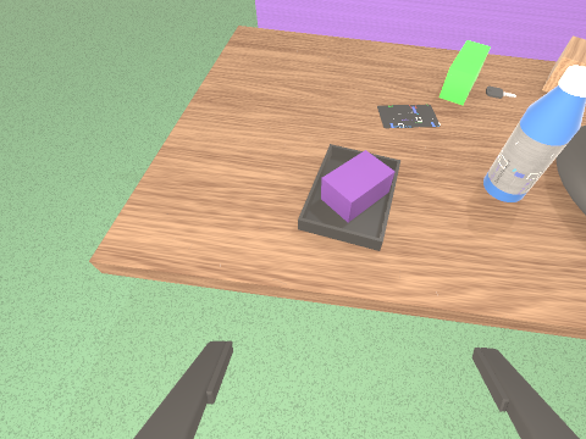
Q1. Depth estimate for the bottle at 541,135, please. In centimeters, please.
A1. 30.0 cm

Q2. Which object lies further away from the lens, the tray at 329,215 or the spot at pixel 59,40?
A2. The spot at pixel 59,40

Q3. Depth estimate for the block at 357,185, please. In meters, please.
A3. 0.347 m

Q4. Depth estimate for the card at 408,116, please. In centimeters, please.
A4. 47.6 cm

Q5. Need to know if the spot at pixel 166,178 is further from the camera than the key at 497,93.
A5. No

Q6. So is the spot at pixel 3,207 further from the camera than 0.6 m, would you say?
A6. Yes

